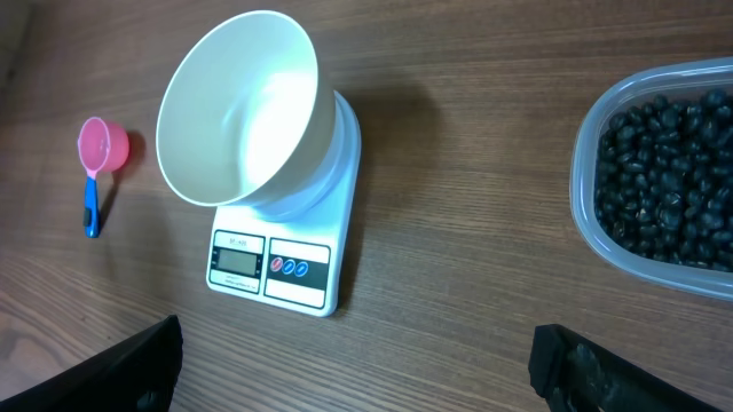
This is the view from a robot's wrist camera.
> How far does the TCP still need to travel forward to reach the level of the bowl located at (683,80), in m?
Something like 0.137 m.
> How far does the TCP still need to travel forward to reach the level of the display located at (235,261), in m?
Something like 0.238 m.
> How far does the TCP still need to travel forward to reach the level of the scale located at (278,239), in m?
Something like 0.230 m.
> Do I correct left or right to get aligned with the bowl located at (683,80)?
Pretty sure it's right.
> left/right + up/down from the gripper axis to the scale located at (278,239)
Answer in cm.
To line the gripper up with the scale located at (278,239) in its own frame, it should move 8.0 cm to the left and 10.2 cm down.
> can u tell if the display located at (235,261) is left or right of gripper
Left!
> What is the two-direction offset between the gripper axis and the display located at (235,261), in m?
The gripper should go 0.128 m to the left and 0.132 m down.
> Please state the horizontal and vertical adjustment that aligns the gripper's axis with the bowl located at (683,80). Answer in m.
To line the gripper up with the bowl located at (683,80) in its own frame, it should move 0.171 m to the right and 0.050 m up.
